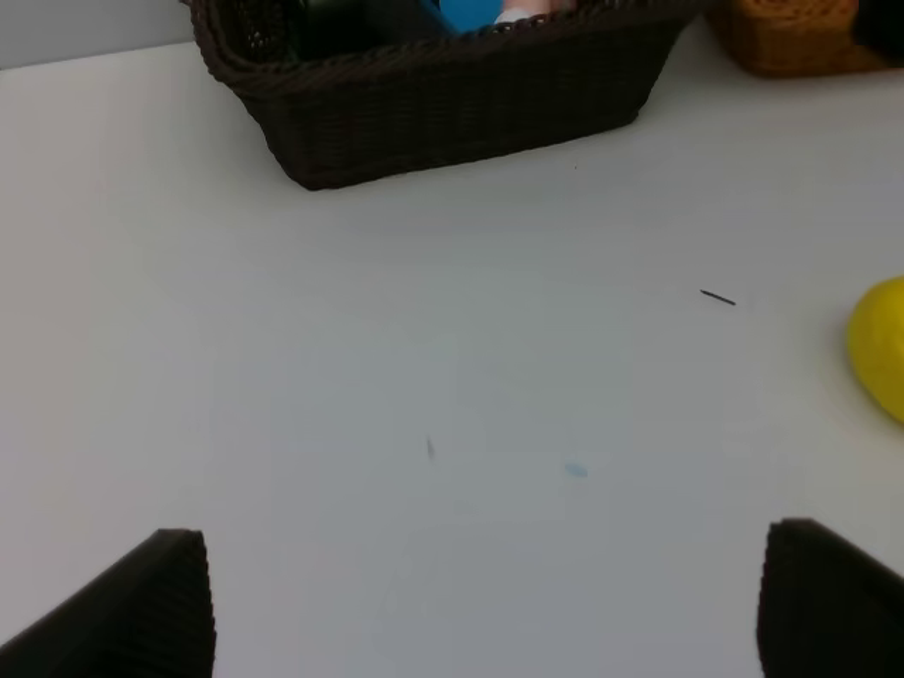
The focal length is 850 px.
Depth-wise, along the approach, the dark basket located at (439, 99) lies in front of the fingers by 406 mm.
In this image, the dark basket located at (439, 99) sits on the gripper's left.
